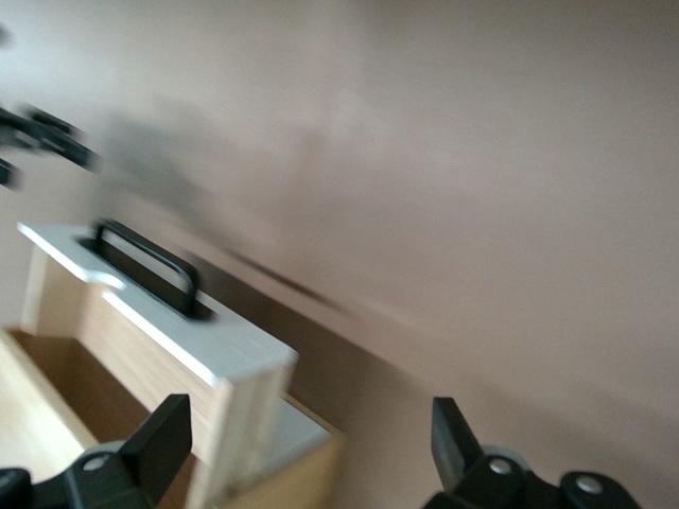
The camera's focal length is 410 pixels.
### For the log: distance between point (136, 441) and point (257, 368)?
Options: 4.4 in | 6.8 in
6.8 in

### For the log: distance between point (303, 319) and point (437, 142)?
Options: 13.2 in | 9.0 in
9.0 in

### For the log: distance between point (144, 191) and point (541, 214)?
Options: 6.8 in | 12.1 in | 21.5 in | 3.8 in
21.5 in

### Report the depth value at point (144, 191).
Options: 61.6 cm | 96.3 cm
61.6 cm

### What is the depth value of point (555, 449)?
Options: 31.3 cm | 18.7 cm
31.3 cm

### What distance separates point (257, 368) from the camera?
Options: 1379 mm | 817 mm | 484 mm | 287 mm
287 mm

